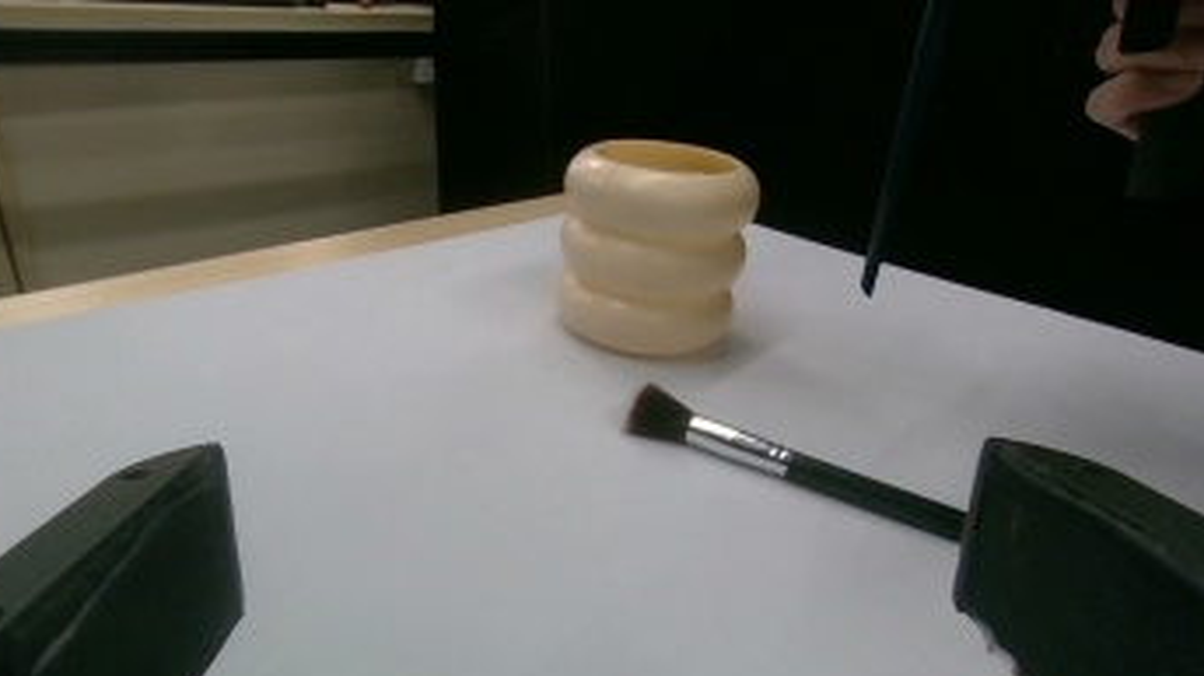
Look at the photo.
The cream ribbed holder has a width of 96mm.
